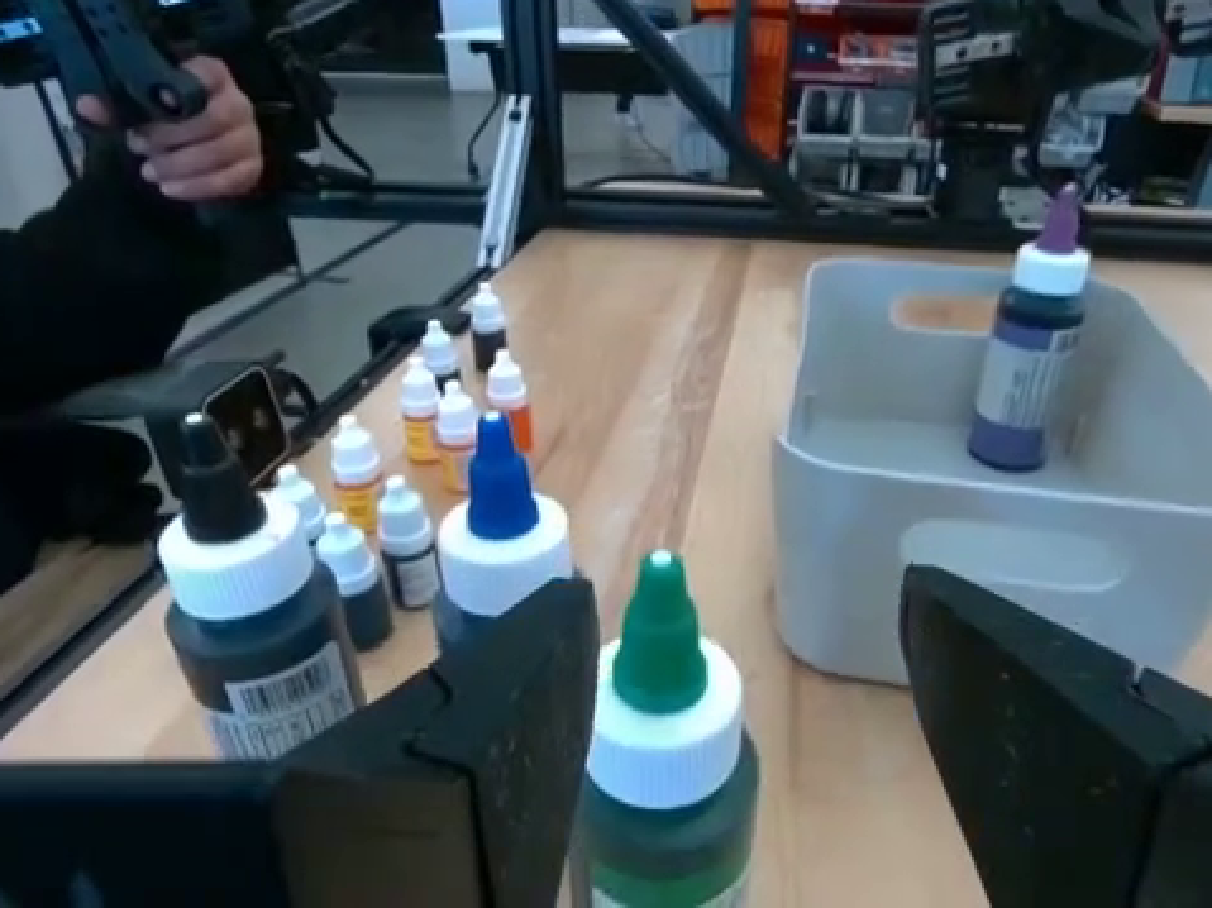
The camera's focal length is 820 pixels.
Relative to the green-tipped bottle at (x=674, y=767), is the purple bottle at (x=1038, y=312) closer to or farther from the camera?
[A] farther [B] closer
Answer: A
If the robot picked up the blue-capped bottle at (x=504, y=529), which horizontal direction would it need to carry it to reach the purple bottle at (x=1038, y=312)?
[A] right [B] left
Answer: A
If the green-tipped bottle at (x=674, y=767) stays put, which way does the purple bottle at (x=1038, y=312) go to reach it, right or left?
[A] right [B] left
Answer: B
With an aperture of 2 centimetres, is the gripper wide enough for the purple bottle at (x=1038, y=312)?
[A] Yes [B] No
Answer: B
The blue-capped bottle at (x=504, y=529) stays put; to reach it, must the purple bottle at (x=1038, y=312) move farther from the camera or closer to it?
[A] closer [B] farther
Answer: A
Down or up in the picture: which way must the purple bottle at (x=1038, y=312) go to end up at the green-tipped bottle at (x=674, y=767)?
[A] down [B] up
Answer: A
